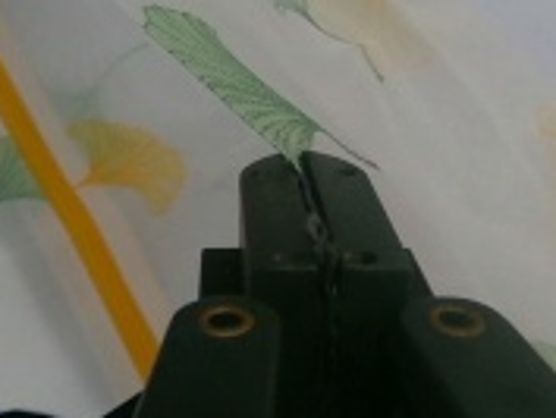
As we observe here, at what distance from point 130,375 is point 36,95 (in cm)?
11.7

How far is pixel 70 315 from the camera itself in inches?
8.70

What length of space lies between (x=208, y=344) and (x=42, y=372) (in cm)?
16.0

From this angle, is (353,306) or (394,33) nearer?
(353,306)

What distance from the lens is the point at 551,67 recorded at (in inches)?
11.56

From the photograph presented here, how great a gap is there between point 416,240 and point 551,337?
0.175 ft

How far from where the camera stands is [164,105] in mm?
264

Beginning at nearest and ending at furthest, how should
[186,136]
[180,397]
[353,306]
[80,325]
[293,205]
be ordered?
[180,397] < [353,306] < [293,205] < [80,325] < [186,136]

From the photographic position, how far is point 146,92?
267 mm

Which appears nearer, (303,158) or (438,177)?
(303,158)

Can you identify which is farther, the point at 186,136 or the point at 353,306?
the point at 186,136

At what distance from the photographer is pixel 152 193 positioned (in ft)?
0.806

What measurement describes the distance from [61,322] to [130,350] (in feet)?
0.081

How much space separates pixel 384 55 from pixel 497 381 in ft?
0.774

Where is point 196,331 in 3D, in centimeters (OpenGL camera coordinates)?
(-0.9, -1.3, -7.2)

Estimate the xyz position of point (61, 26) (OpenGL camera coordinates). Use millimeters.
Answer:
(-91, 76, -278)

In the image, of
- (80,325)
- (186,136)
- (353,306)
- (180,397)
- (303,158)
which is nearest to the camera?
(180,397)

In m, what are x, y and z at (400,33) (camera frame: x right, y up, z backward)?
(0.052, 0.076, -0.294)

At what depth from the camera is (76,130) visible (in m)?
0.255

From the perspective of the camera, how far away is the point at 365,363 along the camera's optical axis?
83mm

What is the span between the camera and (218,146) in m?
0.258

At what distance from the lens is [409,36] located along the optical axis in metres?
0.293
